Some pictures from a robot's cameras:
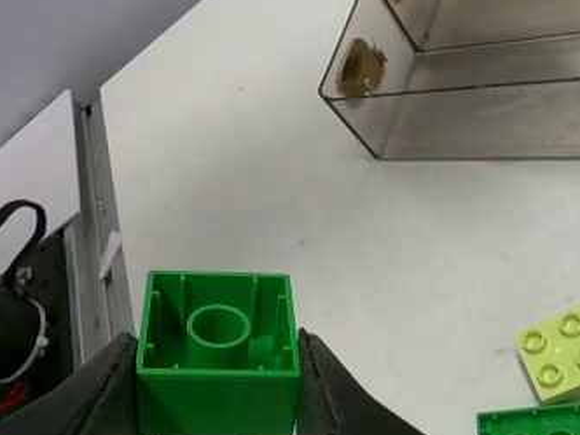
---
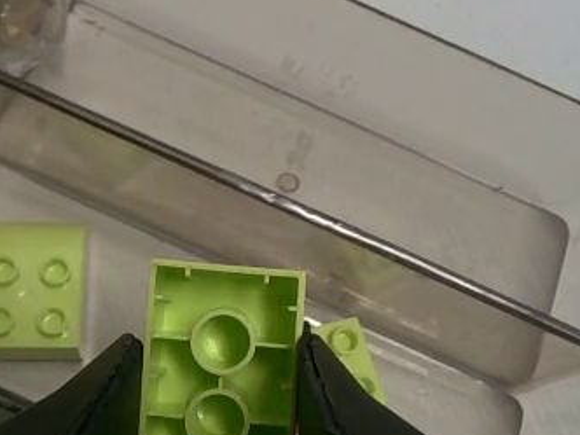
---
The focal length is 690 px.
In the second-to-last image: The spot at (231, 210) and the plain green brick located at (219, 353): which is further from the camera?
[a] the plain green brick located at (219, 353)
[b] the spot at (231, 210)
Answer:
[b]
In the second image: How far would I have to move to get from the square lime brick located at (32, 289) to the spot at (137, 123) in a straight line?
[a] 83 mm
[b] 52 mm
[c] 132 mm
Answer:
[a]
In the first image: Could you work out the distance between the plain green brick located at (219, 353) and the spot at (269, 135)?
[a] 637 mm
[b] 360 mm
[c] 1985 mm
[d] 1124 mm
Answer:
[b]
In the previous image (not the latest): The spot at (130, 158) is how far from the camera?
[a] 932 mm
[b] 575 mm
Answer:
[b]
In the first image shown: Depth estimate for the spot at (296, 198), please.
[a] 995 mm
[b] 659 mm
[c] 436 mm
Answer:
[c]
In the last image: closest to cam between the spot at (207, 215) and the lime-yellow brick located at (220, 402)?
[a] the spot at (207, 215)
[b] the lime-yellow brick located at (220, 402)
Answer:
[b]
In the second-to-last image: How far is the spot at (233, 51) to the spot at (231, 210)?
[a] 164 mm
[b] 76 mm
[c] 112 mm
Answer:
[a]
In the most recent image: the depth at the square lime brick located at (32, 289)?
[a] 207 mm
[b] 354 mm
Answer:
[a]
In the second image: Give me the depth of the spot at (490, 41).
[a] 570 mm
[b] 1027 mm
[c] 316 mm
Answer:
[c]
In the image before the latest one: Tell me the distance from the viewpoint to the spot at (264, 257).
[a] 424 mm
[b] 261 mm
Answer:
[a]
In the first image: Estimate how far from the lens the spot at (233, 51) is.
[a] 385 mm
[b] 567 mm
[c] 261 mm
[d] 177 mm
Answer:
[b]
